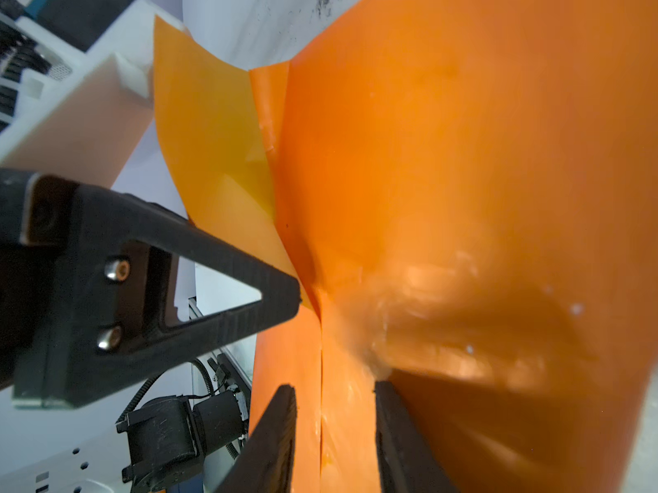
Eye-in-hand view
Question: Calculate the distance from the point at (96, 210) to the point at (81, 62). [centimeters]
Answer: 5.3 cm

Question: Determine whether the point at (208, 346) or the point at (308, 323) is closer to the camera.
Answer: the point at (208, 346)

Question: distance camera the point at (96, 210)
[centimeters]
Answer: 8.7 cm

